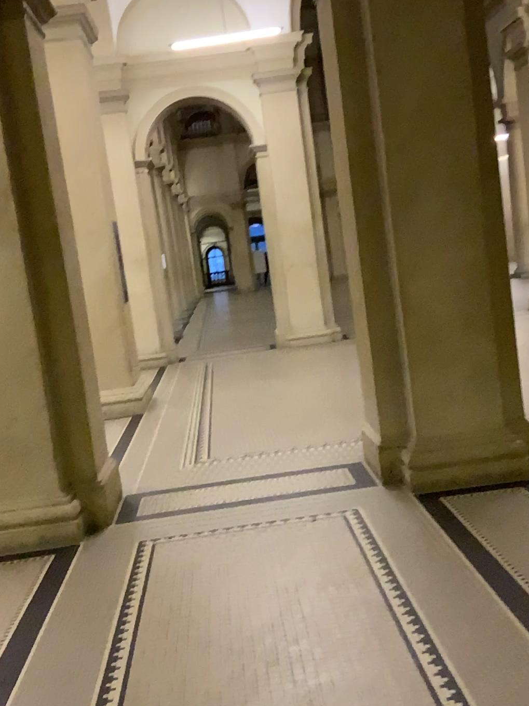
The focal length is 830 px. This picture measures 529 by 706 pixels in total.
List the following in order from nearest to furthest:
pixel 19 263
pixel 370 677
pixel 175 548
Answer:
pixel 370 677, pixel 175 548, pixel 19 263

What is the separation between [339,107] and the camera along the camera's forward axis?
15.6 ft

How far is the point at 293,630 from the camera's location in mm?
3294

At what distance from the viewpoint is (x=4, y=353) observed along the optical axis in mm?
4713

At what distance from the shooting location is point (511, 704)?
257 centimetres

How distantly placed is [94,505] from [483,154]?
3.09 m

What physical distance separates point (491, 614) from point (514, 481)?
1753 millimetres

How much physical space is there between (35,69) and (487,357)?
10.3ft

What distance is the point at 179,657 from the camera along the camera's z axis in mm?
3179

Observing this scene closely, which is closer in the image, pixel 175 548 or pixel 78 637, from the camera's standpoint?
pixel 78 637

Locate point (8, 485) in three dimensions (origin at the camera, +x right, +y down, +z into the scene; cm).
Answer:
(-148, 77, 478)

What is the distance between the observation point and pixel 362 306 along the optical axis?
195 inches

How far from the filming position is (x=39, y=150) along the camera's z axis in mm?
4774

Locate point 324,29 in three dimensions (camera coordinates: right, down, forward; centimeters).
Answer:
(35, -192, 487)

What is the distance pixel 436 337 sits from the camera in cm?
486

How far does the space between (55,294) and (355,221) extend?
1.82 metres

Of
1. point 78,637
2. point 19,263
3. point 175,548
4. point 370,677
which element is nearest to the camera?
point 370,677

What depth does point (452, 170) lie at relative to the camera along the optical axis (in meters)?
4.74

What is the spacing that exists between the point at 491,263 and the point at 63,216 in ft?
8.36

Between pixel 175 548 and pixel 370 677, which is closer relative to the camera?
pixel 370 677

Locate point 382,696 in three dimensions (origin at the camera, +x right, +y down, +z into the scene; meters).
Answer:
(0.39, 1.12, 2.73)

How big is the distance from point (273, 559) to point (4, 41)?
127 inches

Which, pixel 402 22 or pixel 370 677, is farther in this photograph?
pixel 402 22
